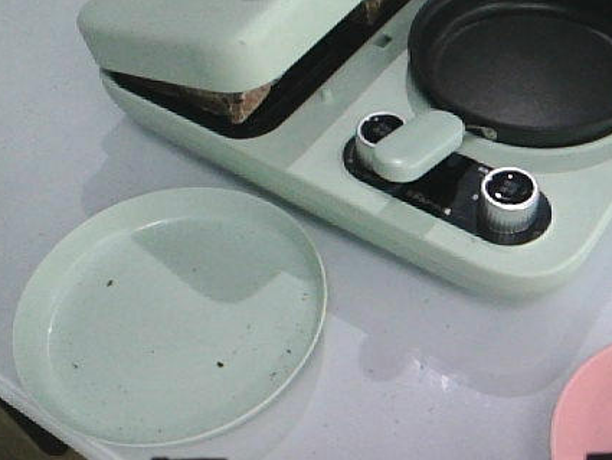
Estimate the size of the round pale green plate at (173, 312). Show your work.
Physical size ≈ 18.3 cm
Opposite edges: (16, 317), (323, 317)
Apparent size = 323 - 16 = 307 px
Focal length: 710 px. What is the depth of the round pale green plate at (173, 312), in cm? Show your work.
Depth = focal length × physical size / apparent size = 710 × 18.3 / 307 = 42.3 cm
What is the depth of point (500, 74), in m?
0.48
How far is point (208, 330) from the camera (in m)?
0.43
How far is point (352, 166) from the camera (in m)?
0.43
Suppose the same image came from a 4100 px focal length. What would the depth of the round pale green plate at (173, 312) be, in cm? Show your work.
Depth = focal length × physical size / apparent size = 4100 × 18.3 / 307 = 244.4 cm
